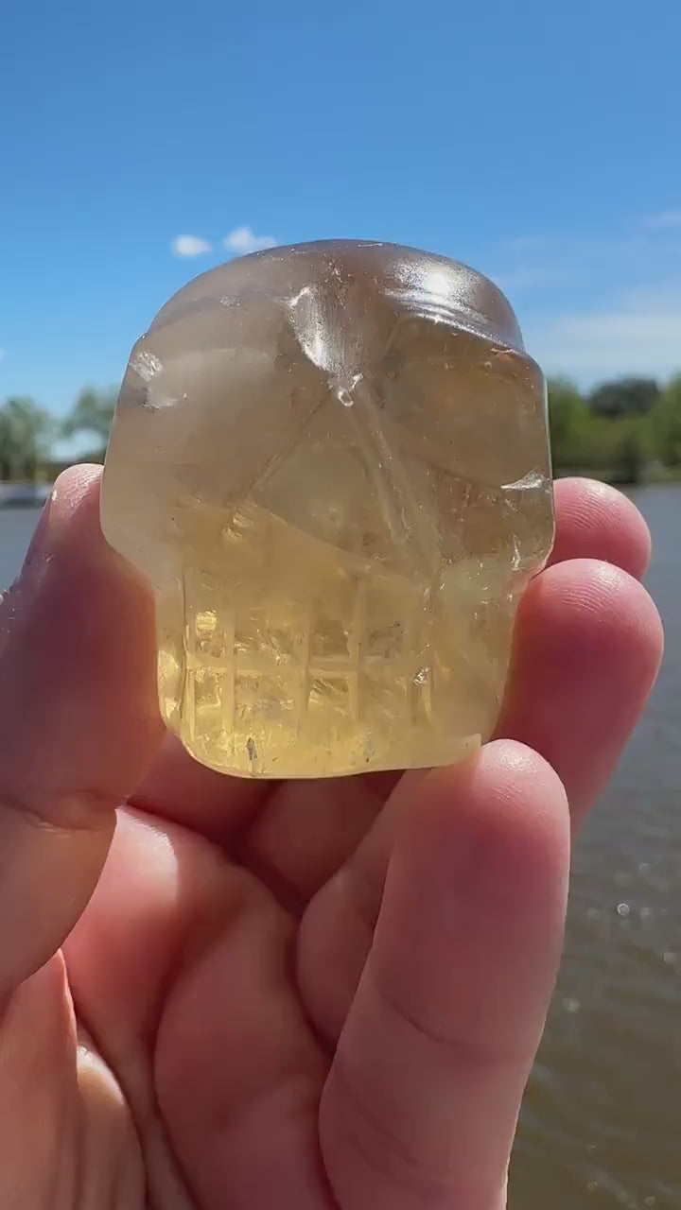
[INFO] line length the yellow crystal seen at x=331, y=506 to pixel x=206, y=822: 6.4 cm
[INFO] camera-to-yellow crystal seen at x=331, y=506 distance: 12.8 cm
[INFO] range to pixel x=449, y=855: 12.8 cm
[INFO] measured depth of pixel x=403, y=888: 13.1 cm
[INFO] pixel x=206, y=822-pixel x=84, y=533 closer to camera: Pixel x=84, y=533
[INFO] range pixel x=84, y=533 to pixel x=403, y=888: 4.6 cm
